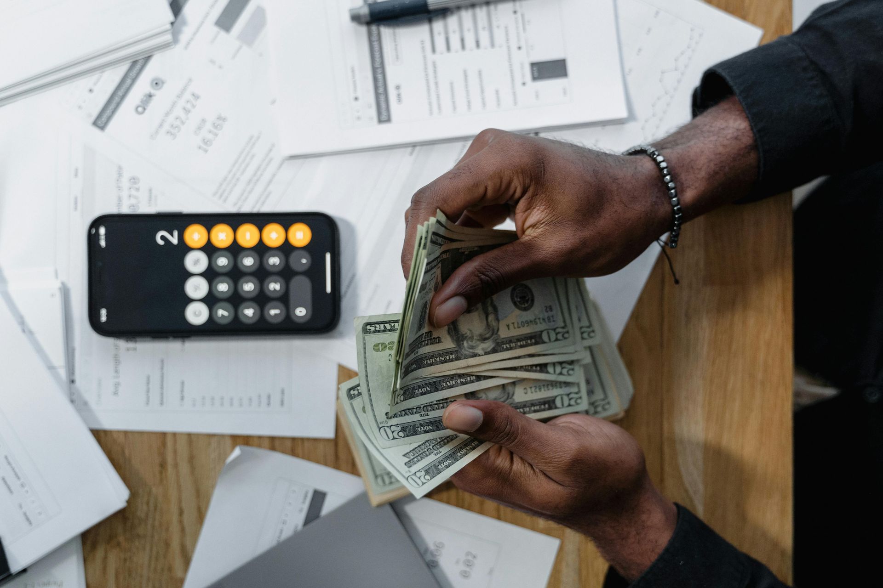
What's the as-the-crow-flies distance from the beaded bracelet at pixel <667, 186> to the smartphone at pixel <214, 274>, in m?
About 0.258 m.
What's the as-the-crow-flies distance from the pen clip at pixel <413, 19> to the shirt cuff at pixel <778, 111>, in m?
About 0.213 m.
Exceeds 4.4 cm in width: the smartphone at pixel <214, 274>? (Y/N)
Y.
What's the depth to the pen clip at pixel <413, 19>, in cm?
About 42.1 cm.
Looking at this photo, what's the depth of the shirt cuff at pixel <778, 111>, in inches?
About 15.3 in.
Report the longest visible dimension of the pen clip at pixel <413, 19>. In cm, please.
About 4.8 cm.
